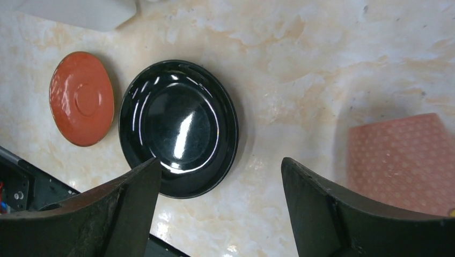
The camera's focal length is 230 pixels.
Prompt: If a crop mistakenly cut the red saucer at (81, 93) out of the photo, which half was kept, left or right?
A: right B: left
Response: A: right

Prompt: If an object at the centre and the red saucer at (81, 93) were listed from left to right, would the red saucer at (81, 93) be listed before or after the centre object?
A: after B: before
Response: B: before

